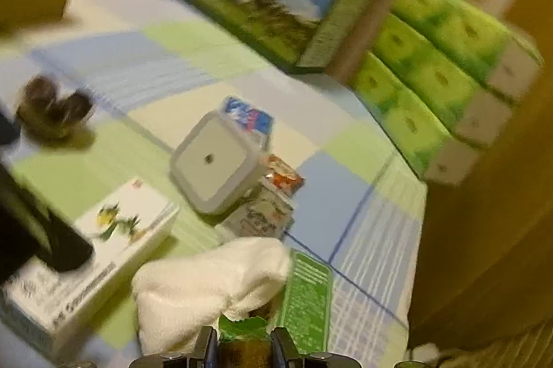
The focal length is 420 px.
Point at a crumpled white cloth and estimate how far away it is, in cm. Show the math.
Location: (208, 285)
Edges: (138, 315), (287, 275)
Span in pixels = sqrt((287 - 138)^2 + (315 - 275)^2) = 154 px
Real span ≈ 6.8 cm
Distance from the camera = focal length * real span / span in pixels = 420 * 6.8 / 154 = 18.5 cm
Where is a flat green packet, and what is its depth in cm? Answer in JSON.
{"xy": [308, 298], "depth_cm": 20.4}
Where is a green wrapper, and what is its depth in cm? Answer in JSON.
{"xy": [244, 362], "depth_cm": 12.0}
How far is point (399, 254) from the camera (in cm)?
39.1
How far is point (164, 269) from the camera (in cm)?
19.2
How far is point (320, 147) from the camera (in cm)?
47.2
